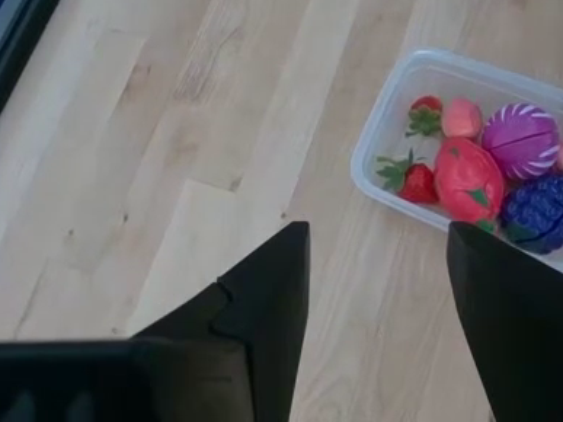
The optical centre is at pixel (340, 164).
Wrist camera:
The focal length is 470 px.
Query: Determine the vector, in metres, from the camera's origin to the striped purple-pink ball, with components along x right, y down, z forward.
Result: (0.125, -0.024, 0.325)
